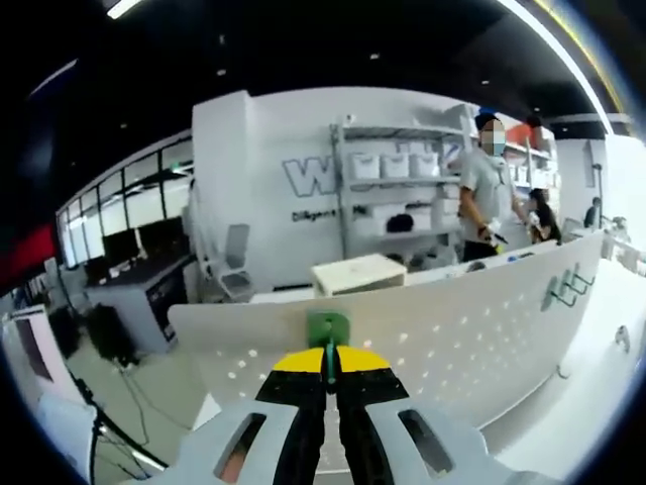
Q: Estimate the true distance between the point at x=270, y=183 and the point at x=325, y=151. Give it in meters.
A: 0.765 meters
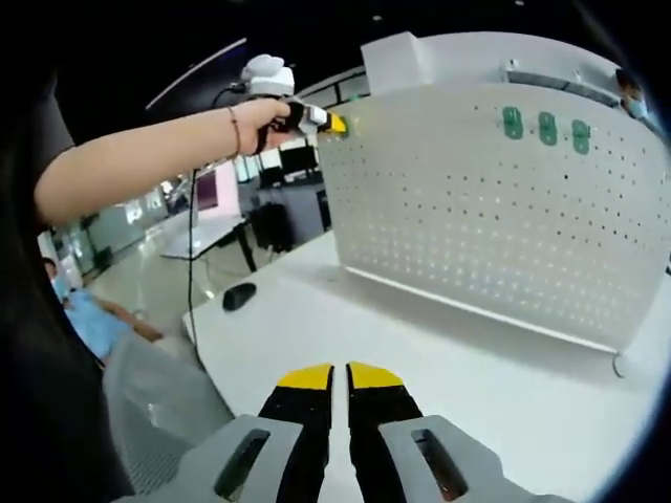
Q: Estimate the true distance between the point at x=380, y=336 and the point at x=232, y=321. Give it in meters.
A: 0.318 meters
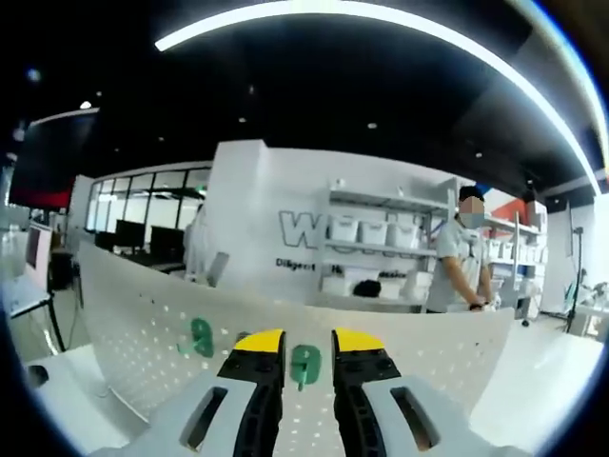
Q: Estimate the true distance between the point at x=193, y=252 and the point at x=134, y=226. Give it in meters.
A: 1.075 meters
